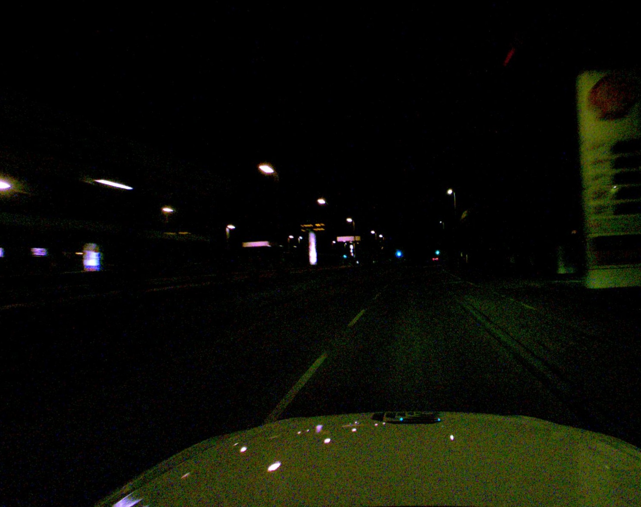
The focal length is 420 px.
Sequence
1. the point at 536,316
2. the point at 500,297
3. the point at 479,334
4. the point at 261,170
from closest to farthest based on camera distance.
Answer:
the point at 479,334 → the point at 536,316 → the point at 500,297 → the point at 261,170

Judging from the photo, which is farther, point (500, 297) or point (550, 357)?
point (500, 297)

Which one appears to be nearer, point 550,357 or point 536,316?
point 550,357

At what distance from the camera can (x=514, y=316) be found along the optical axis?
27.7ft

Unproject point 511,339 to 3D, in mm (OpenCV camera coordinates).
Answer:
(3089, 1391, 6361)

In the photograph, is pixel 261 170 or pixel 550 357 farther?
pixel 261 170

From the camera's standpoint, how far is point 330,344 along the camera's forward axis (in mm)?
7641

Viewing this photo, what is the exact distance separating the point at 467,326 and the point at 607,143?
6.43 m

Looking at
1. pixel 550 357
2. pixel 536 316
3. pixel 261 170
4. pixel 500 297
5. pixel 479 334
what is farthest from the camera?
pixel 261 170

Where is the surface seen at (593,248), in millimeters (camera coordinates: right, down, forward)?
(7234, -111, 10004)

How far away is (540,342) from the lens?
232 inches

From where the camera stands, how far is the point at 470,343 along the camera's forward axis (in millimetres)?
6854

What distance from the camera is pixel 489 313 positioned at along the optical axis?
9.24 m

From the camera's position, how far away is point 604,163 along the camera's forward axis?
9945 mm

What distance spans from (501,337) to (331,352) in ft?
9.52

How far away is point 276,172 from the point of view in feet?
55.2

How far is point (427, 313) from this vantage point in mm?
10992

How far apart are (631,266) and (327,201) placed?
19.4m

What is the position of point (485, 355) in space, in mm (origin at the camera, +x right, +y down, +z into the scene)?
(2469, 1531, 5965)

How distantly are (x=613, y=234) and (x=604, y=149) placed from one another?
226cm

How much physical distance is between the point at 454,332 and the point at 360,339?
6.09ft

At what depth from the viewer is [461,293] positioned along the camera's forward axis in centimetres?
1476

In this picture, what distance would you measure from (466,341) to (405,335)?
1346 millimetres
